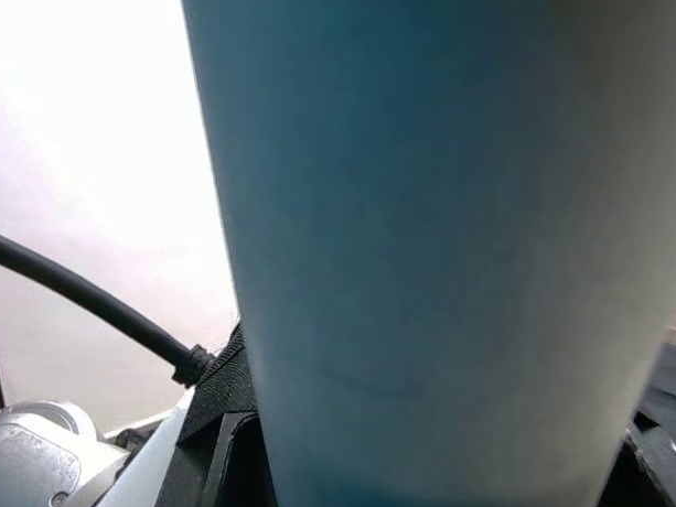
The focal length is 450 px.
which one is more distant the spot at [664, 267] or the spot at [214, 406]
The spot at [214, 406]
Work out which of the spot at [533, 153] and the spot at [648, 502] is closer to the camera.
The spot at [533, 153]
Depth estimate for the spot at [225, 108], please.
1.8 inches
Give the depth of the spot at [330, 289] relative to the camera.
1.8 inches
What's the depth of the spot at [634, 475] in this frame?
2.5 inches
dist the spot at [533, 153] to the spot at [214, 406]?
2.3 inches
